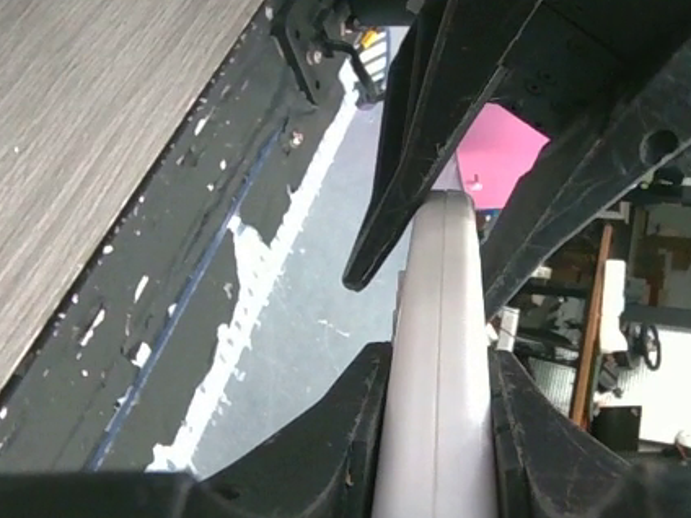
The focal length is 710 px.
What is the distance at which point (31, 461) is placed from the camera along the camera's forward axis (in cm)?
31.1

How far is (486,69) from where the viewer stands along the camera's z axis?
0.158 metres

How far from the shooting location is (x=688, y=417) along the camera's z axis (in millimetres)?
4043

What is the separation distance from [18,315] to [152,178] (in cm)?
9.4

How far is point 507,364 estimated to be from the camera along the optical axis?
119 millimetres

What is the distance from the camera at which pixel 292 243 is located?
0.486 m

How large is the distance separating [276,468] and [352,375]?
38mm

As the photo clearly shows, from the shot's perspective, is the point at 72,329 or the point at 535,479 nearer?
the point at 535,479

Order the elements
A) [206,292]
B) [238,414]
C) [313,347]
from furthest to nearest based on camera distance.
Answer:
[313,347] → [238,414] → [206,292]

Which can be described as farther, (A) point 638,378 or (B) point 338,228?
(A) point 638,378

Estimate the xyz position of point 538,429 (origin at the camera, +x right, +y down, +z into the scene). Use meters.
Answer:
(0.025, 0.022, 0.090)

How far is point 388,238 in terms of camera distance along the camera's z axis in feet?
0.595

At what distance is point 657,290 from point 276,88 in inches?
178.51

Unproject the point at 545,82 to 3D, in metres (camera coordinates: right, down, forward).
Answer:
(0.054, -0.048, 0.185)

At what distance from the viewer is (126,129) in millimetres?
342

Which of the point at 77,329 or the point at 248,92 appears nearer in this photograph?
the point at 77,329

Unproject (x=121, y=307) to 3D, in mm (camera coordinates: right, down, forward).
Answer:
(-103, 23, 349)

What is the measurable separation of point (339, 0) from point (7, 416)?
1.096 ft

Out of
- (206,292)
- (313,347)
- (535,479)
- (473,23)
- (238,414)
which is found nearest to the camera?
(535,479)

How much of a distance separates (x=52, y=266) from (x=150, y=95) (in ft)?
0.315

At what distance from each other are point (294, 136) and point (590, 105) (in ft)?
1.008

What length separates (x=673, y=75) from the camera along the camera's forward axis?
14.8 cm

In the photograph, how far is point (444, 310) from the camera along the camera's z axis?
0.125 meters
